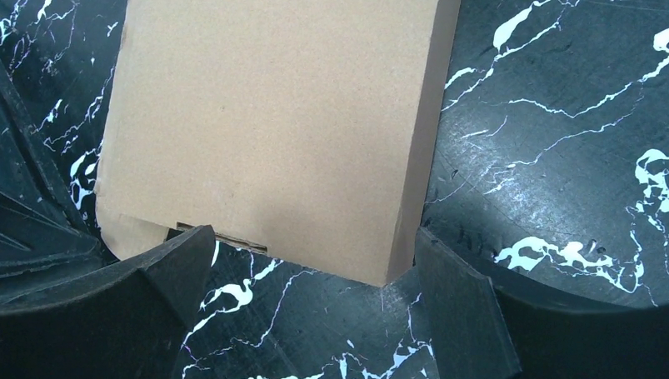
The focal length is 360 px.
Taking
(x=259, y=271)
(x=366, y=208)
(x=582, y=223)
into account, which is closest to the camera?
(x=366, y=208)

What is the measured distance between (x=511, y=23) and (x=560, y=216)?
110 mm

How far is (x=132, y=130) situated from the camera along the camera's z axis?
0.22 m

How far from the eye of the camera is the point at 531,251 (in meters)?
0.19

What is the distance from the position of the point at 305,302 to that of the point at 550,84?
0.19 meters

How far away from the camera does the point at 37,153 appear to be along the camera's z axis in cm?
35.3

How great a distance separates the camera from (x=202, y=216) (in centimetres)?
19.3

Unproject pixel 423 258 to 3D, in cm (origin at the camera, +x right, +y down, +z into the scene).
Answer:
(3.4, 2.6, 13.7)

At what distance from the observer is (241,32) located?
0.19 metres

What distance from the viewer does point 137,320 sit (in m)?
0.09

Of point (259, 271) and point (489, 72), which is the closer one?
point (489, 72)

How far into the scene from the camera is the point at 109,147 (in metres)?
0.22

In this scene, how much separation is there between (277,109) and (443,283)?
0.12 metres

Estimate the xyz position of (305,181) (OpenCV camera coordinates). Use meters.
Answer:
(-0.014, -0.004, 0.173)

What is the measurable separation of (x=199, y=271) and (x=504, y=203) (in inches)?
6.29

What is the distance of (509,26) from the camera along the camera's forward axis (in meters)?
0.20

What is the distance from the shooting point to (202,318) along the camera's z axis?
10.50 inches

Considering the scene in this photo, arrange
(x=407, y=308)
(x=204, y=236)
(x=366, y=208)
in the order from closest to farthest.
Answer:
(x=204, y=236)
(x=366, y=208)
(x=407, y=308)

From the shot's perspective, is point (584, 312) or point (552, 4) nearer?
point (584, 312)

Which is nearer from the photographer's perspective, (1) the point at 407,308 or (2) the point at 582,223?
(2) the point at 582,223

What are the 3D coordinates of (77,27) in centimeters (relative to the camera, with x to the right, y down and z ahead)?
(-24.4, -15.4, 33.6)

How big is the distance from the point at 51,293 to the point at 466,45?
220mm

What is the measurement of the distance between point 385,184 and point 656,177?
0.443 ft
